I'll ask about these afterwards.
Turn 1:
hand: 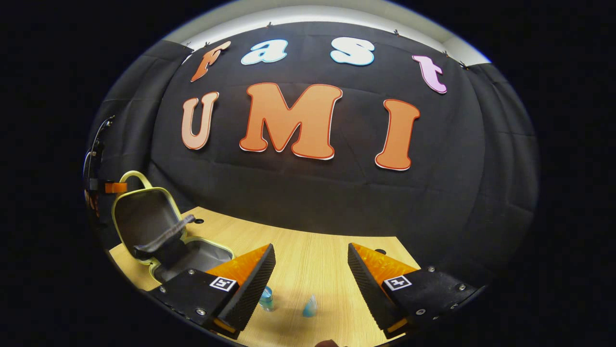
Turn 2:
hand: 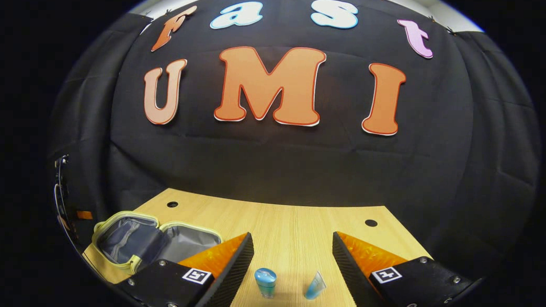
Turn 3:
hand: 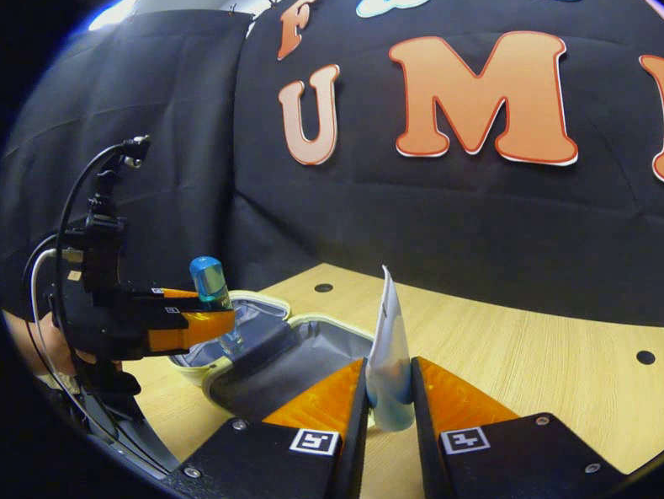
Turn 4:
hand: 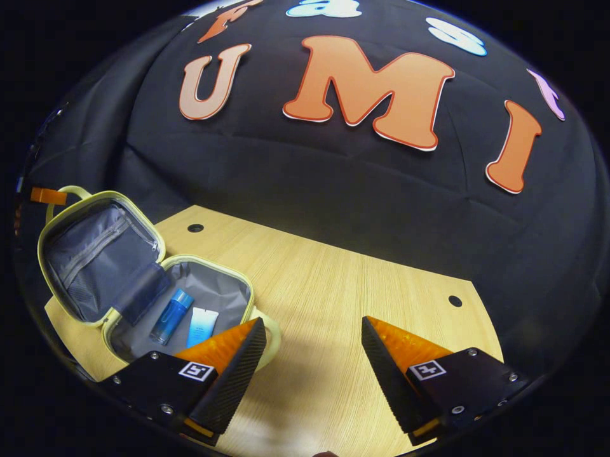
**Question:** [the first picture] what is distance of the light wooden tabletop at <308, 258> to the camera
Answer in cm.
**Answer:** 50.9 centimetres

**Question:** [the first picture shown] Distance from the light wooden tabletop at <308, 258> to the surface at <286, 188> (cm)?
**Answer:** 30.0 centimetres

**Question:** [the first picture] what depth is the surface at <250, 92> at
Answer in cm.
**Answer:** 45.4 centimetres

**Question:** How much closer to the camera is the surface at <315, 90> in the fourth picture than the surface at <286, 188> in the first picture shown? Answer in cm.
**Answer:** 21.1 centimetres

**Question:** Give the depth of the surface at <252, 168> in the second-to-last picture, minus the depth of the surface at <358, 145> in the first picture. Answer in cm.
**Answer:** 39.8 centimetres

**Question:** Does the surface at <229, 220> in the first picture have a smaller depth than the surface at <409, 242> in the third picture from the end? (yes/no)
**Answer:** no

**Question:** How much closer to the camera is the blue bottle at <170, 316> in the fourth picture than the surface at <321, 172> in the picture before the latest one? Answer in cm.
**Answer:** 43.8 centimetres

